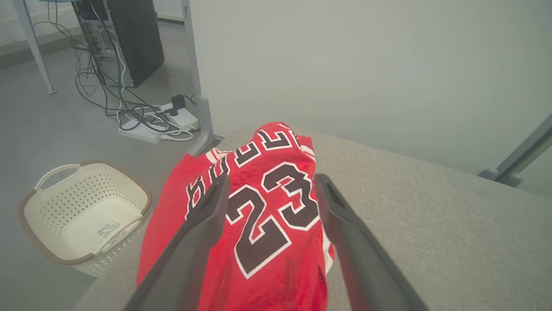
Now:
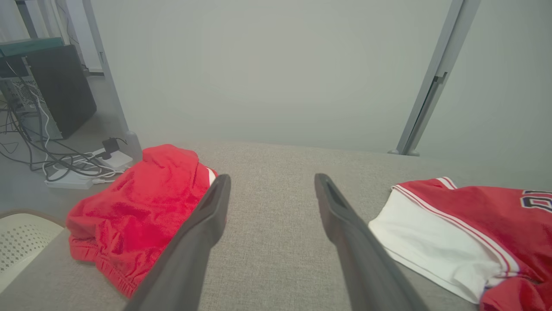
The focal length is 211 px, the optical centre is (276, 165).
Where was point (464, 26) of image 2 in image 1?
out of view
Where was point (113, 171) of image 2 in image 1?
[179, 129]
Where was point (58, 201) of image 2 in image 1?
[130, 151]
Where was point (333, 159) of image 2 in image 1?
[449, 186]
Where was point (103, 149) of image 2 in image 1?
[171, 105]
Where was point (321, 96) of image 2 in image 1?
[426, 91]
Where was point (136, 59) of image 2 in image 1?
[222, 18]
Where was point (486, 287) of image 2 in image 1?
out of view
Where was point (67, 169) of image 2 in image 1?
[138, 120]
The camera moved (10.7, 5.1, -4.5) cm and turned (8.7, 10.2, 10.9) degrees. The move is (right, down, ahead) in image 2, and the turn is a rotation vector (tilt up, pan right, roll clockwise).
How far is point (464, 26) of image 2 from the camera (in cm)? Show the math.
In image 1: out of view, so can't triangulate
Depth: about 53.7 cm
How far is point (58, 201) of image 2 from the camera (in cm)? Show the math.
In image 1: (130, 151)
Lens distortion: too large to triangulate
Depth: about 75.7 cm
